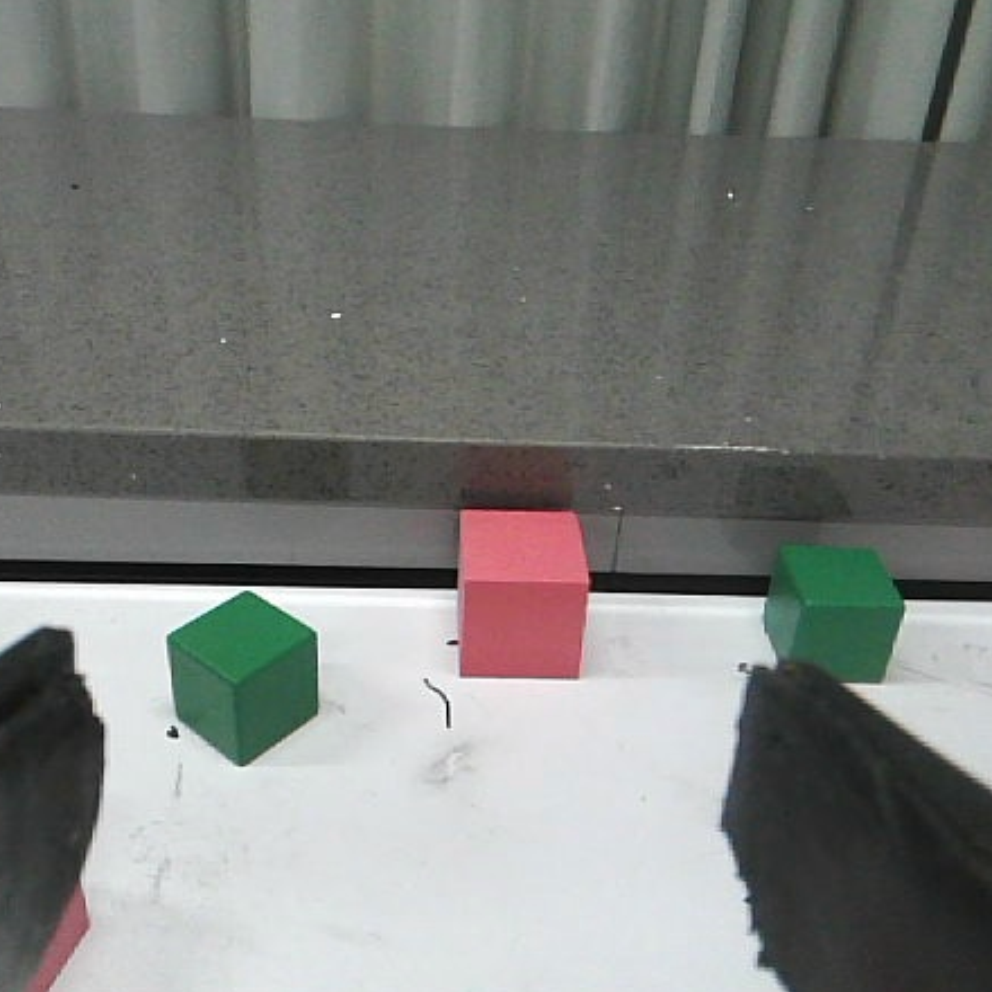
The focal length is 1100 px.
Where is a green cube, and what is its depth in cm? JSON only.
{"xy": [242, 659], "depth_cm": 47.3}
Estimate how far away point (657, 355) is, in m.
0.643
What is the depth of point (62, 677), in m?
0.100
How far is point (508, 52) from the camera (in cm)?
107.7
